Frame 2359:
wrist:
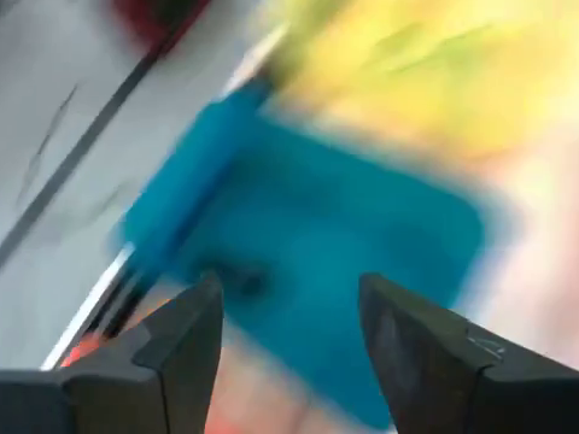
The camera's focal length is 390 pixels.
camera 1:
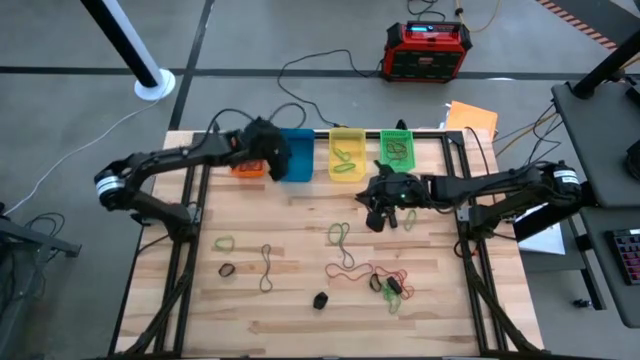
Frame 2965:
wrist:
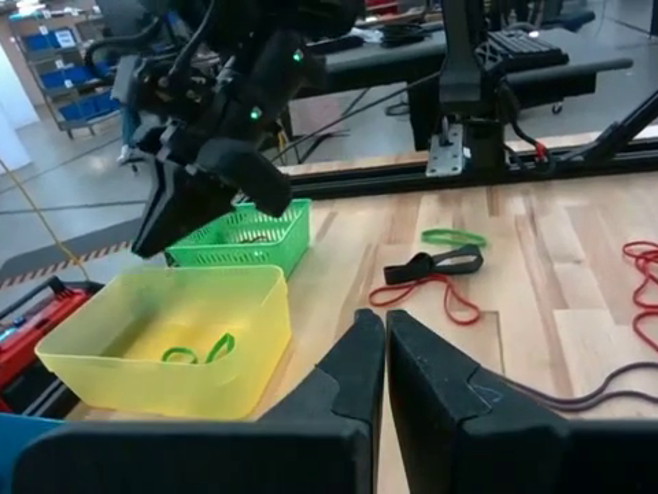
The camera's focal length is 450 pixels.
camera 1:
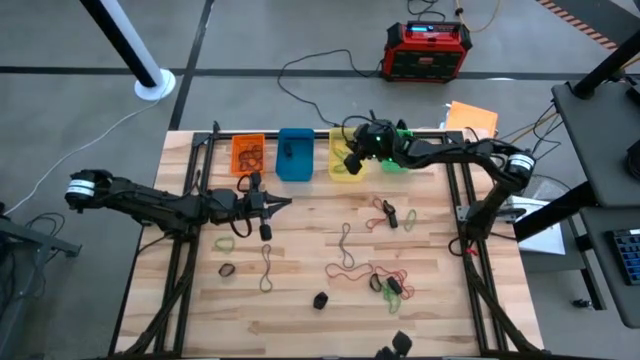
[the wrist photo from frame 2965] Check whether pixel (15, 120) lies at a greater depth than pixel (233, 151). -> yes
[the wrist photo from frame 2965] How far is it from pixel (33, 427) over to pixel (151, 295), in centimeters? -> 18.4 centimeters
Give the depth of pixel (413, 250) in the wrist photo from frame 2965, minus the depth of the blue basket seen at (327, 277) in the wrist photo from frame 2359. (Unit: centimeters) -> 24.2 centimeters
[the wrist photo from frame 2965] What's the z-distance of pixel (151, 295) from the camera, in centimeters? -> 46.2 centimeters
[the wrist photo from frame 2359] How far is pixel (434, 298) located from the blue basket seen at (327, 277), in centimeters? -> 6.6 centimeters
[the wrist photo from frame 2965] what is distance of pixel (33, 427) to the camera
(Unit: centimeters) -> 29.1 centimeters
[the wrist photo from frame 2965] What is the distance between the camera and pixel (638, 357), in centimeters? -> 30.8 centimeters
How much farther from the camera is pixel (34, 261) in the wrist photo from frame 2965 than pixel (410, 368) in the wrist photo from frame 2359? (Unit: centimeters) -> 293.4 centimeters
